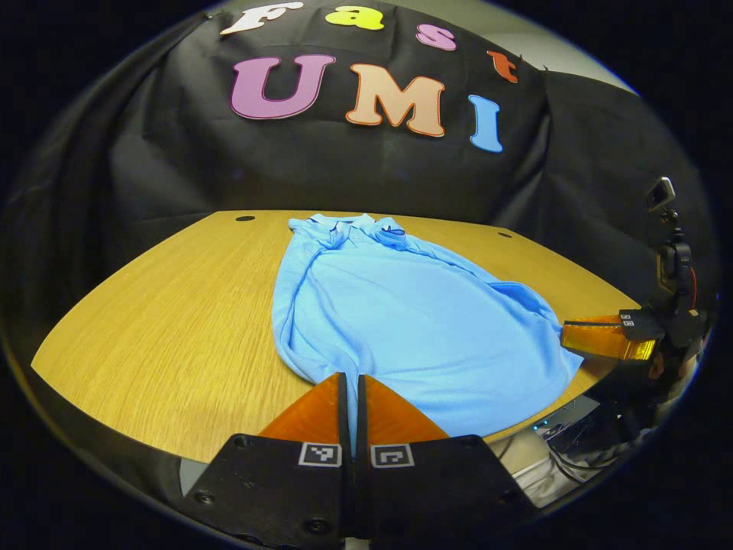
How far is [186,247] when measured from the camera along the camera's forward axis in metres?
0.384

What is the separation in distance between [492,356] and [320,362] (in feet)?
0.503

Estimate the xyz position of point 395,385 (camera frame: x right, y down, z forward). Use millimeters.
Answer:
(22, 90, 160)

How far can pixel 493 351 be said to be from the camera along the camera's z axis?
0.198 metres

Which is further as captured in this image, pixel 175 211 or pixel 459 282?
pixel 175 211

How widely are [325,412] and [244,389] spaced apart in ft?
0.275

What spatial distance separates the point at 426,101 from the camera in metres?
0.583

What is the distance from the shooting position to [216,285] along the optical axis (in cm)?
27.0

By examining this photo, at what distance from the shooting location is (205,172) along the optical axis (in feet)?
1.863

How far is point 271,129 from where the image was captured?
22.27 inches

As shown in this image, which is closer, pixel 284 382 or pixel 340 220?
pixel 284 382

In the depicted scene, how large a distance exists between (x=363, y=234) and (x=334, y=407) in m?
0.428

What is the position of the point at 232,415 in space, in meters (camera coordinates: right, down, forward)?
(-0.089, 0.106, 0.119)

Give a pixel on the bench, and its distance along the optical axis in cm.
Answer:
[172, 321], 19.1 cm

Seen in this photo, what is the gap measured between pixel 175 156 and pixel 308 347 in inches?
31.22

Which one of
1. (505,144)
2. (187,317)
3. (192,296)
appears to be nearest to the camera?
(187,317)

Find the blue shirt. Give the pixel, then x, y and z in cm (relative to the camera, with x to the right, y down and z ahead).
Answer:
(401, 313), at (3.7, 4.6, 25.3)

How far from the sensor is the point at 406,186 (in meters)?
0.718

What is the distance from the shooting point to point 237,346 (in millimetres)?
183
